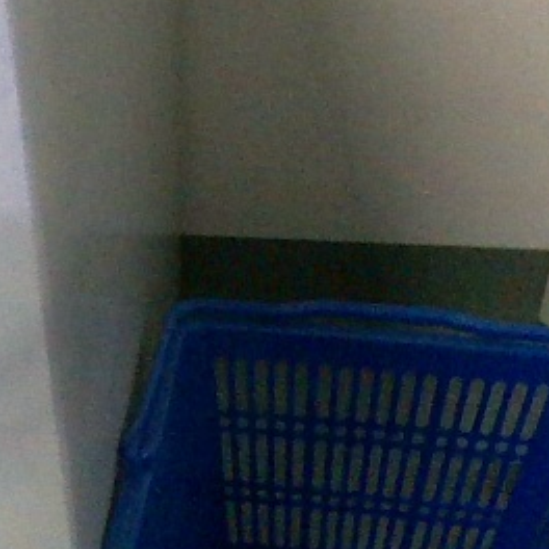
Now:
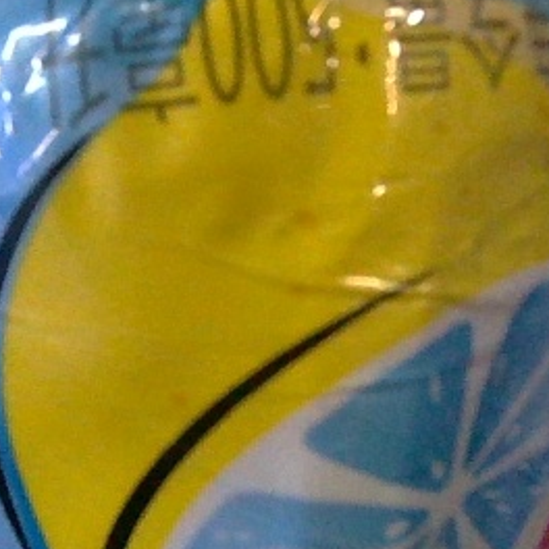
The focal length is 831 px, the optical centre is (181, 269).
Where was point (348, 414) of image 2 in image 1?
out of view
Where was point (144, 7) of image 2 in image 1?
out of view
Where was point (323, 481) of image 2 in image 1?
out of view
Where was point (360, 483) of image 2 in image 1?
out of view
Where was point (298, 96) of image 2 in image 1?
out of view
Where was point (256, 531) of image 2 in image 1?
out of view
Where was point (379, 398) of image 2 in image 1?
out of view
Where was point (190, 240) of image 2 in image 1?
out of view
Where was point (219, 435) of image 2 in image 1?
out of view
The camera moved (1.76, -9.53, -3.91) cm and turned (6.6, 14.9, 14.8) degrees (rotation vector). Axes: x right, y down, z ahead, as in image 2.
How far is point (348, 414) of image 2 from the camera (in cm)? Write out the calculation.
In image 1: out of view, so can't triangulate
Estimated depth ≈ 6.5 cm
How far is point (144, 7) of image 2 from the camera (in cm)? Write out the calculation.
In image 1: out of view, so can't triangulate
Estimated depth ≈ 6.7 cm
